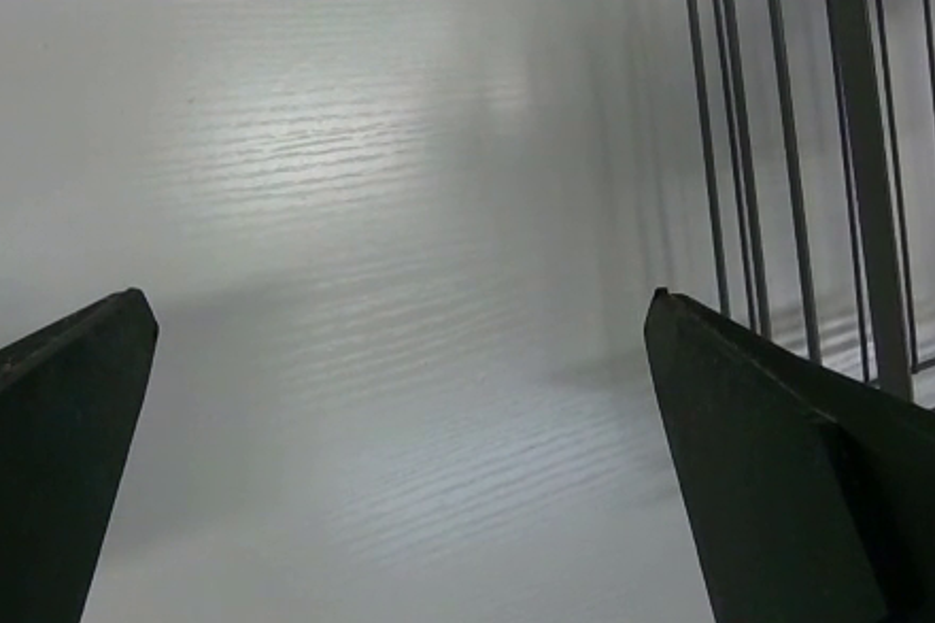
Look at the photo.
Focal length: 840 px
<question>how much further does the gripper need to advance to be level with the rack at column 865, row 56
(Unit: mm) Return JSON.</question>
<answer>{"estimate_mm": 92}</answer>
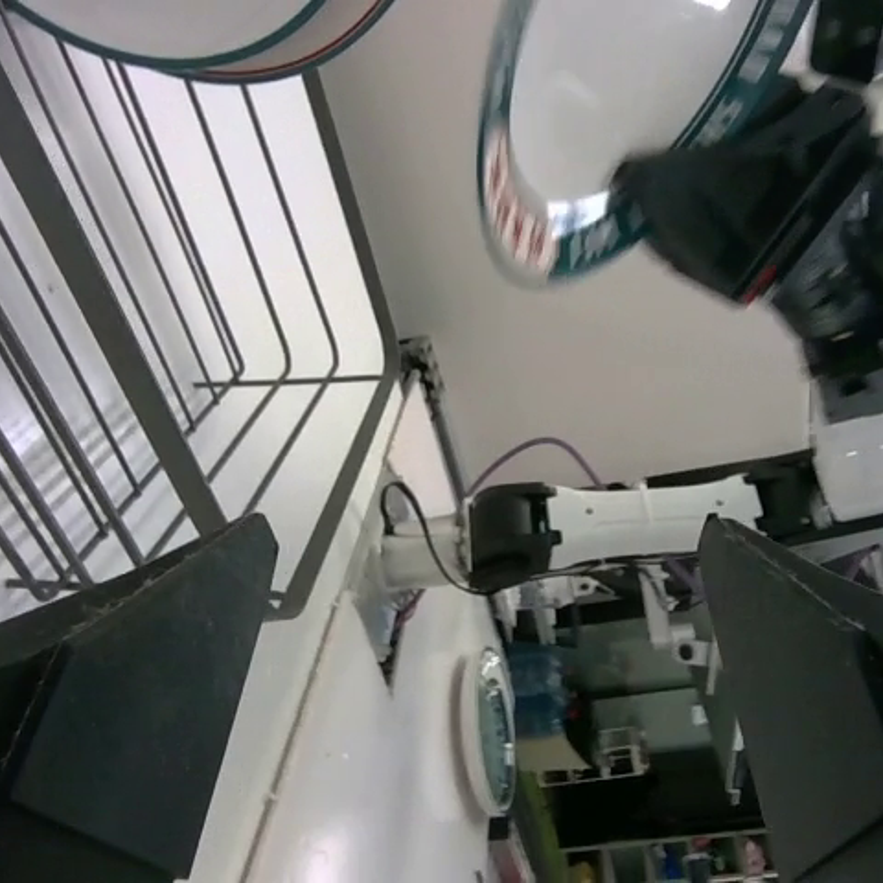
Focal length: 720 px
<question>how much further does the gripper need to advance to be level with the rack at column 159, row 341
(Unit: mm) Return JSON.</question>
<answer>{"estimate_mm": 212}</answer>
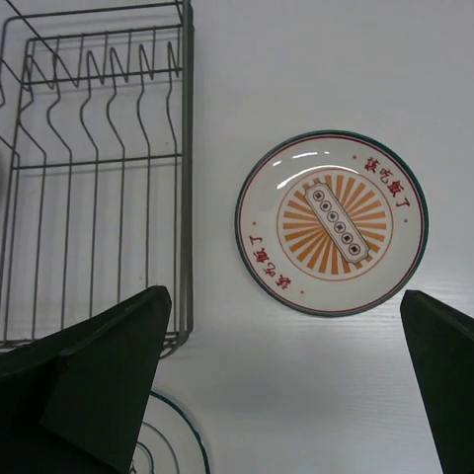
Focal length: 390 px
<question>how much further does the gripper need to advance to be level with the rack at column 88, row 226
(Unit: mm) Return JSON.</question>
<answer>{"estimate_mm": 219}</answer>
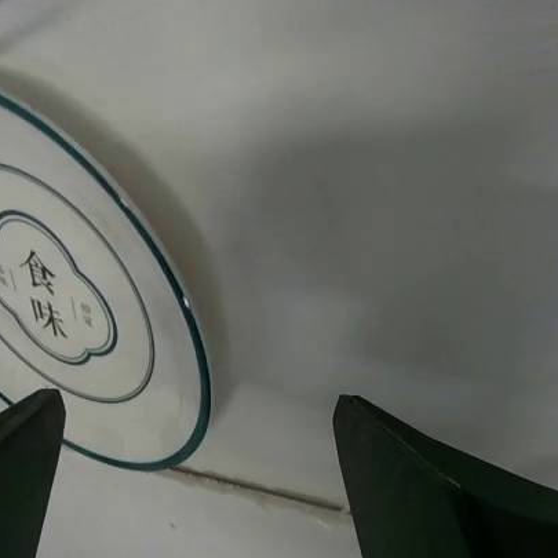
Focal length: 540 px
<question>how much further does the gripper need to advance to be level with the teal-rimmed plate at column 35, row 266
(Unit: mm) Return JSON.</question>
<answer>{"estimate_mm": 89}</answer>
